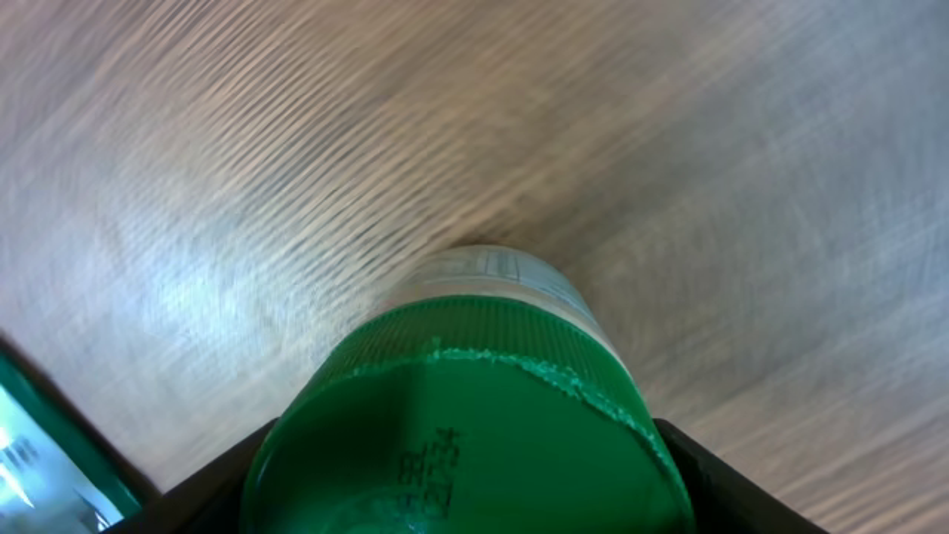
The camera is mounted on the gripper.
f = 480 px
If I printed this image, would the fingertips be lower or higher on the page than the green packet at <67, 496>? Higher
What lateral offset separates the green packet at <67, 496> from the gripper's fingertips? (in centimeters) 13.3 cm left
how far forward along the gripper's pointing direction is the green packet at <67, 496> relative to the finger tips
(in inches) About 1.5 in
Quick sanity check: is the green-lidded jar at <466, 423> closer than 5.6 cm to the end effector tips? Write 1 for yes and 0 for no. 1
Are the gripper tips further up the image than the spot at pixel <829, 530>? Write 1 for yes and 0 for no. 1
